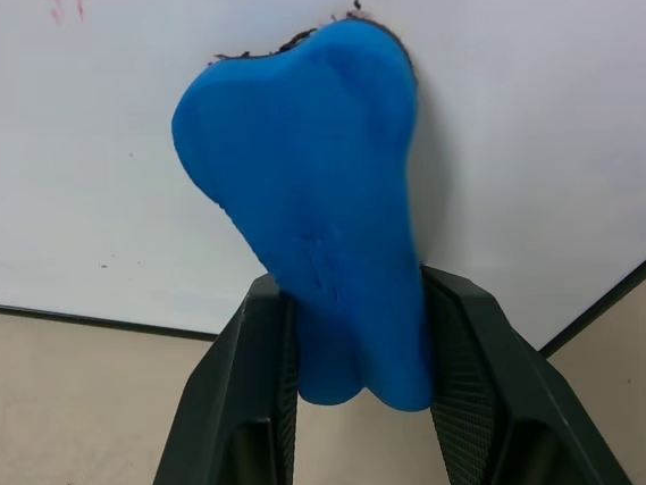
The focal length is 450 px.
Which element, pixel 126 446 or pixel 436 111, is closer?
pixel 436 111

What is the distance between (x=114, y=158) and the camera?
0.089 metres

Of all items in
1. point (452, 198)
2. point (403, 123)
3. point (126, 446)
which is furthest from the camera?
point (126, 446)

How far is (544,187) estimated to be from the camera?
86 millimetres

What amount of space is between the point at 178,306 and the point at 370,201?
3.28 inches

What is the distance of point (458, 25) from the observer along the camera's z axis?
0.069 meters

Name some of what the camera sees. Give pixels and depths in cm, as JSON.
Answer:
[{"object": "eraser", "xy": [317, 189], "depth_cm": 7.0}]

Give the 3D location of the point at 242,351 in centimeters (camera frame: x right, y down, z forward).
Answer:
(-1.2, 1.6, 6.6)

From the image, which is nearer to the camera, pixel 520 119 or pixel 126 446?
pixel 520 119

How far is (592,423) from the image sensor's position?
2.49 inches

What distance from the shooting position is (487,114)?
0.253ft

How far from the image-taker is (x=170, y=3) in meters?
0.069

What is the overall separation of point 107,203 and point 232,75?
0.171 ft

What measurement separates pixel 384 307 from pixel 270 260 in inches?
0.81

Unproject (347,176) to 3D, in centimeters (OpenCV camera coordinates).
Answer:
(0.4, -1.0, 6.9)

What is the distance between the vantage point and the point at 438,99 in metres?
0.076

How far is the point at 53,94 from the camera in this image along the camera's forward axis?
0.264 ft

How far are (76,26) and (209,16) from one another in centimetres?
2.3
